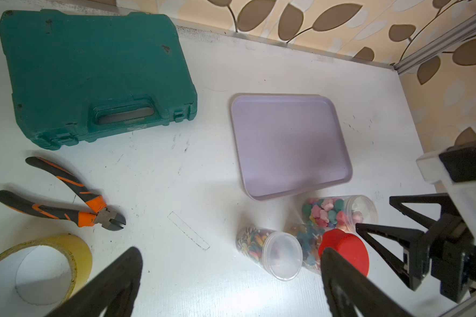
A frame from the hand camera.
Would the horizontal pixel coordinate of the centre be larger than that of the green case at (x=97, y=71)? yes
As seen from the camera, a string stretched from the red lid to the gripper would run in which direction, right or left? left
